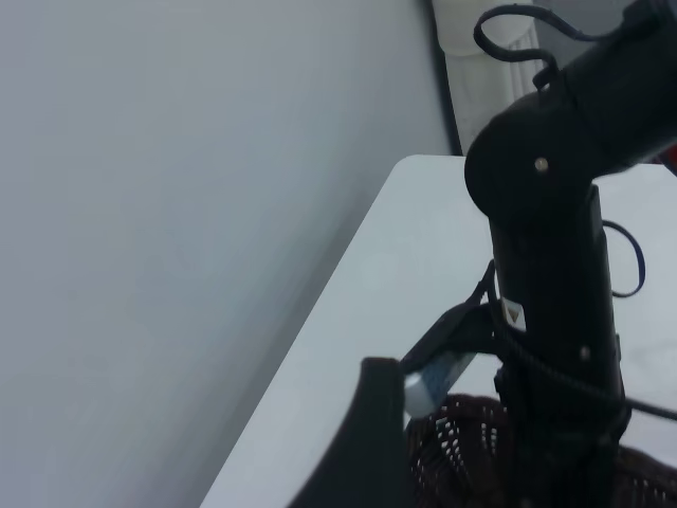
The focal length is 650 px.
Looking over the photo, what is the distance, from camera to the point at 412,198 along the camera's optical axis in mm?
917

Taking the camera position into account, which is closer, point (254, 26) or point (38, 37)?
point (38, 37)

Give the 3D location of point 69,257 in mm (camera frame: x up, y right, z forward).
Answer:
(4, -282, 667)

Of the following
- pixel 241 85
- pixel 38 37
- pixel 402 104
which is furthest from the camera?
pixel 402 104

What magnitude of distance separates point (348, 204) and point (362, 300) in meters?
0.324

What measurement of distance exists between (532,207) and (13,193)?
49.3 centimetres

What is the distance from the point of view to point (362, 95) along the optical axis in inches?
43.50

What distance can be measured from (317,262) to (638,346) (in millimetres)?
544

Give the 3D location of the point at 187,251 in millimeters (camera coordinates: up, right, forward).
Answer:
(13, -196, 804)

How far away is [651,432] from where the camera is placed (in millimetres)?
561

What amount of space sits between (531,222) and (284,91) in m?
0.657

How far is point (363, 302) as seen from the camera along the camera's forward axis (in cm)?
81.9

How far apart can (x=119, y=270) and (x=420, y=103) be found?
0.776 metres

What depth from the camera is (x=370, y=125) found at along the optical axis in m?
1.142

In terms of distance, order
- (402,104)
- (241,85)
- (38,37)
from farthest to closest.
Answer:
(402,104) > (241,85) > (38,37)

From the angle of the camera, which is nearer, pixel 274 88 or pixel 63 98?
pixel 63 98

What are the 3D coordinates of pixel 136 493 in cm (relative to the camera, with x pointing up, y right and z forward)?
(-27.5, -24.7, 77.4)

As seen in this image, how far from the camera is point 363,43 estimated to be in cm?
108.6

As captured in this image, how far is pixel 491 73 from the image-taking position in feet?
4.199

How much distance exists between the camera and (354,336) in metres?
0.786

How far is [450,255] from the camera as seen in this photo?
818 millimetres

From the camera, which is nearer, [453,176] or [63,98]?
[63,98]

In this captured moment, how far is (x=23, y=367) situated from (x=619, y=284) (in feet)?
1.983
